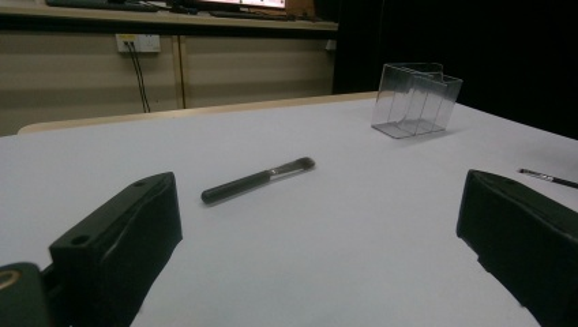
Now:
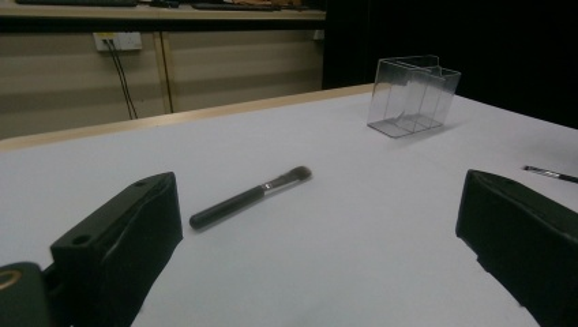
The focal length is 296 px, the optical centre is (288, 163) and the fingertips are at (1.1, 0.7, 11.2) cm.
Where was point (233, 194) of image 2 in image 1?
[241, 176]
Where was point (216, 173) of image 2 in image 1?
[225, 159]
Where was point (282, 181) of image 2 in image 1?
[288, 169]
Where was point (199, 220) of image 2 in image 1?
[210, 195]
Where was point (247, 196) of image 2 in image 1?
[254, 179]
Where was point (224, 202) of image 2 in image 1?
[233, 182]
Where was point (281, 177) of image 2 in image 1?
[286, 165]
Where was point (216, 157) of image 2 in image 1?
[226, 145]
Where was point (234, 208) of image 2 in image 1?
[242, 188]
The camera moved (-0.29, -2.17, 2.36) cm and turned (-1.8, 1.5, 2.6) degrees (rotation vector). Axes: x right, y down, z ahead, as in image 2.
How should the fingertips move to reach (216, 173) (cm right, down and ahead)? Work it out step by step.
Match in image 1: (225, 159)
Lens distortion: small
Corrected for the turn = (225, 159) rotated by (1.8, -1.5, -2.6) degrees = (216, 153)
Shift in y = 153 - 173 = -20 px
Pixels from centre = 153 - 163 = -10 px
Depth = (focal length · move down - pixels from centre · move ahead) / shift = (296 · (-2.17) - (-10) · 2.36) / (-20) = (-642.32 - (-23.6)) / (-20) = -618.72 / (-20) = 30.9 cm
Right of the camera = (x - centre x) · depth / focal length = (216 - 288) · 30.9 / 296 = -7.5 cm
Down from the camera = (y - centre y) · depth / focal length = (173 - 163) · 30.9 / 296 = 1.0 cm
From the fingertips = (right, down, depth) - fingertips = (-7.5, 1.0, 30.9) - (1.1, 0.7, 11.2) = (-8.6, 0.3, 19.7) cm
Is that point where the fingertips would close? no
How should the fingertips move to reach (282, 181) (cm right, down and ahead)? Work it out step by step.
Match in image 1: (288, 169)
Lens distortion: small
Corrected for the turn = (288, 169) rotated by (1.8, -1.5, -2.6) degrees = (280, 160)
Shift in y = 160 - 181 = -21 px
Pixels from centre = 160 - 163 = -3 px
Depth = (focal length · move down - pixels from centre · move ahead) / shift = (296 · (-2.17) - (-3) · 2.36) / (-21) = (-642.32 - (-7.08)) / (-21) = -635.24 / (-21) = 30.2 cm
Right of the camera = (x - centre x) · depth / focal length = (282 - 288) · 30.2 / 296 = -0.6 cm
Down from the camera = (y - centre y) · depth / focal length = (181 - 163) · 30.2 / 296 = 1.8 cm
From the fingertips = (right, down, depth) - fingertips = (-0.6, 1.8, 30.2) - (1.1, 0.7, 11.2) = (-1.7, 1.1, 19.0) cm
Is that point where the fingertips would close? no
